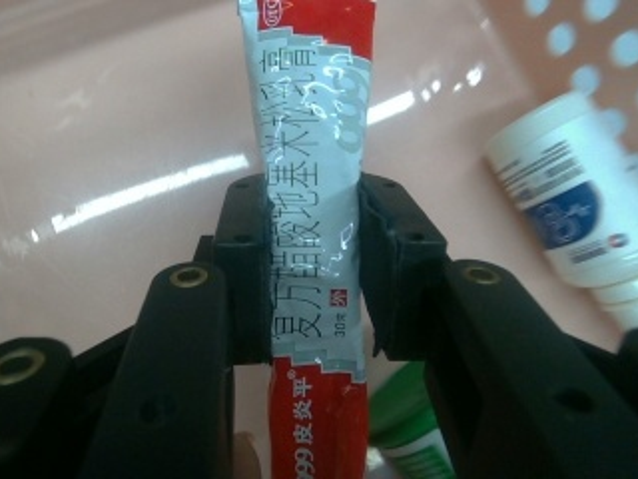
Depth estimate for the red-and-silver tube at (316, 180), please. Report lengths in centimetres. 9.6
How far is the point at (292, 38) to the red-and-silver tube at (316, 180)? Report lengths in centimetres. 3.1
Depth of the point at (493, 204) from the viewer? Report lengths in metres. 0.147
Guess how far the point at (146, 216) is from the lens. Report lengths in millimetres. 135
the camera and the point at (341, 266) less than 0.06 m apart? No
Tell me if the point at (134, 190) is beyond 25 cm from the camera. No
